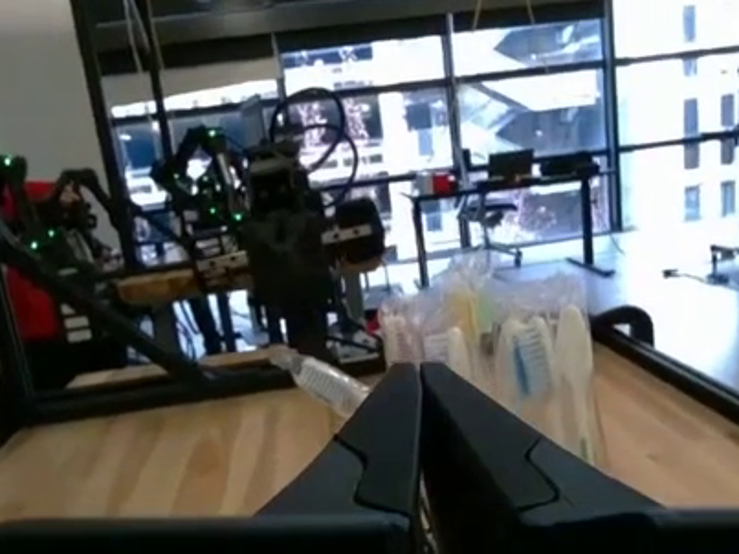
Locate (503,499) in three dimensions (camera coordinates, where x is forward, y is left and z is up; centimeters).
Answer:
(6.2, -1.4, -2.4)

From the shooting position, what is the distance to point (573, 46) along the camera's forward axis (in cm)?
454.2

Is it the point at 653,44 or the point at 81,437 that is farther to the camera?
the point at 653,44

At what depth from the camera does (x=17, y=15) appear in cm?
343.6

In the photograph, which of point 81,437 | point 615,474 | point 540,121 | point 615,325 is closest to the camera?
point 615,474

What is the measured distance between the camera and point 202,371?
29.17 inches

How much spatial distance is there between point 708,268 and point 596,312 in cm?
353.3

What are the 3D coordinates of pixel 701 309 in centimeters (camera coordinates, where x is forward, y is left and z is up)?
(324.1, -182.3, -17.6)

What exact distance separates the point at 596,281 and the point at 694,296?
678 mm

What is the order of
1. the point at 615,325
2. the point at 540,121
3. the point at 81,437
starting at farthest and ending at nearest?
the point at 540,121 → the point at 615,325 → the point at 81,437

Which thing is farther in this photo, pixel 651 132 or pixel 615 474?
pixel 651 132

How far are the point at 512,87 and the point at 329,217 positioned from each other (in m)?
4.403

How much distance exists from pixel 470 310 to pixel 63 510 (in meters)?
0.449

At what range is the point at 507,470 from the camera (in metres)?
0.067

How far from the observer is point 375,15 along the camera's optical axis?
170.39 inches

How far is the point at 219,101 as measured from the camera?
4.366 m

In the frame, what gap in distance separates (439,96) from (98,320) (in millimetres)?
4209

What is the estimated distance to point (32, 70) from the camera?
11.445ft

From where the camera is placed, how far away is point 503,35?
4.513m

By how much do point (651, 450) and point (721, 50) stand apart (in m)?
5.046

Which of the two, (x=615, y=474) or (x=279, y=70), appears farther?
(x=279, y=70)

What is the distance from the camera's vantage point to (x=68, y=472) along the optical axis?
0.584 metres

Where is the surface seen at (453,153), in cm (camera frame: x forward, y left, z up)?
(465.5, -65.6, 96.1)
